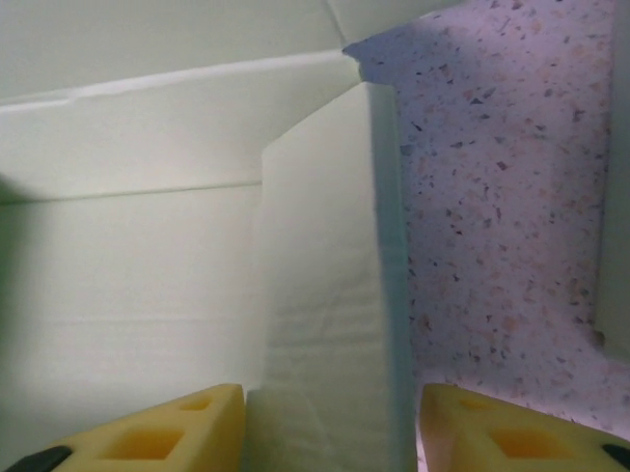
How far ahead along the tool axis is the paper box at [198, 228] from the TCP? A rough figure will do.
2in.
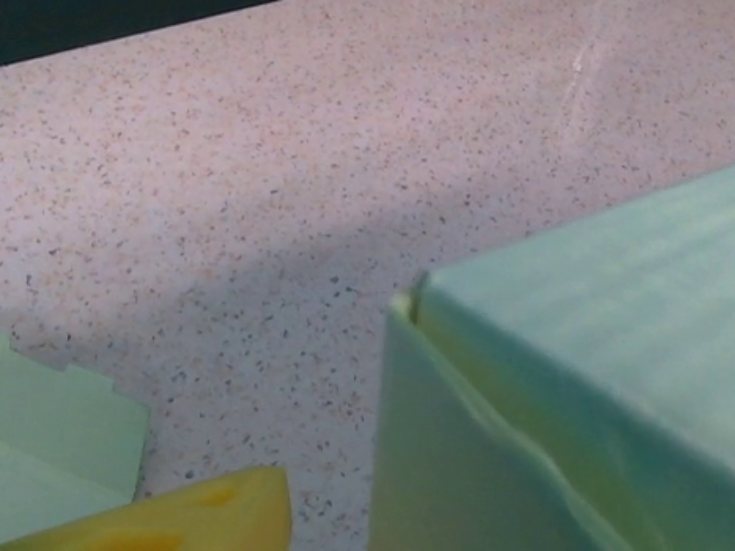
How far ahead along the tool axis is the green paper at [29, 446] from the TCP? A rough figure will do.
4in.
